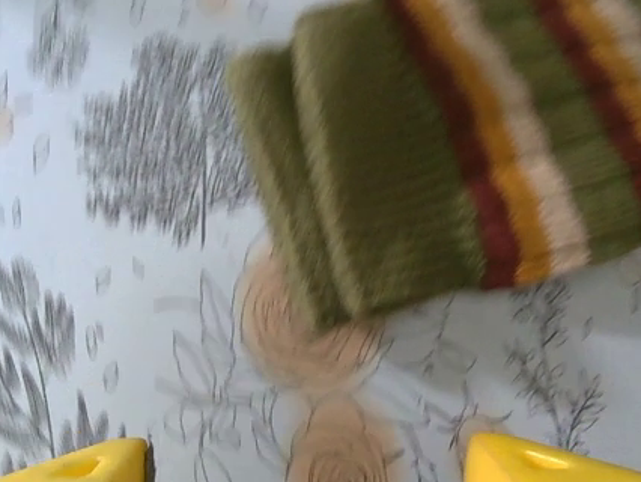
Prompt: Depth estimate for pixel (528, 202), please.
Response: ~15.4cm.

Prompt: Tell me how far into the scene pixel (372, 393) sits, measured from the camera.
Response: ~15.4cm.

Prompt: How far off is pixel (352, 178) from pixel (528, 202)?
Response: ~4.7cm.

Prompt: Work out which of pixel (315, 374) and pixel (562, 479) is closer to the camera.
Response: Pixel (562, 479).

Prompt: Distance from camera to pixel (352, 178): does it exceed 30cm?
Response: Nope.

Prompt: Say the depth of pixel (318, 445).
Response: ~15.0cm.

